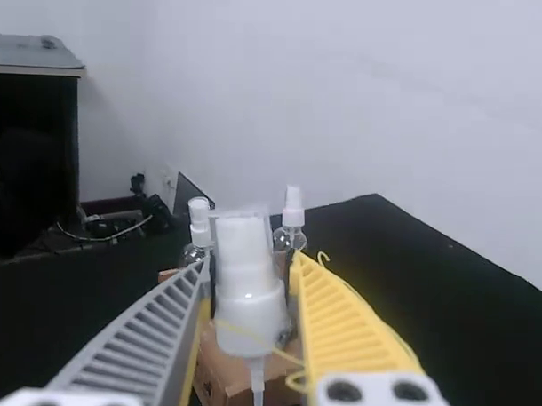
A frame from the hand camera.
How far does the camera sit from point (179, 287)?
About 0.112 m from the camera.
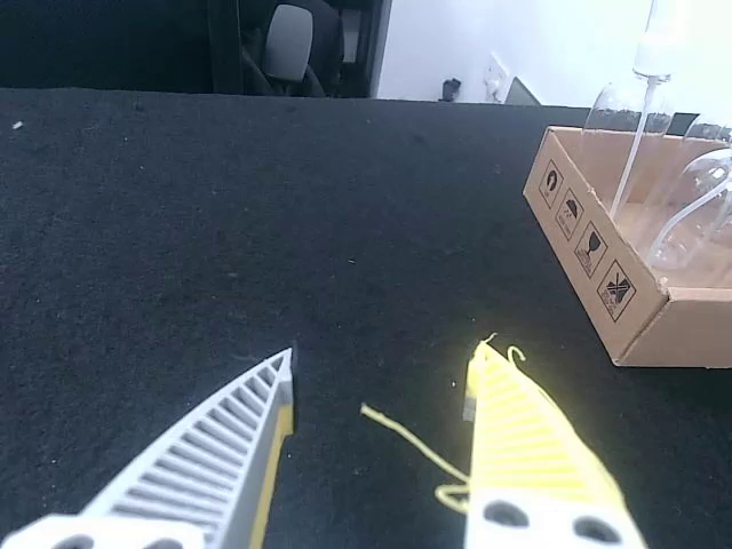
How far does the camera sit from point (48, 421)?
About 0.224 m from the camera.
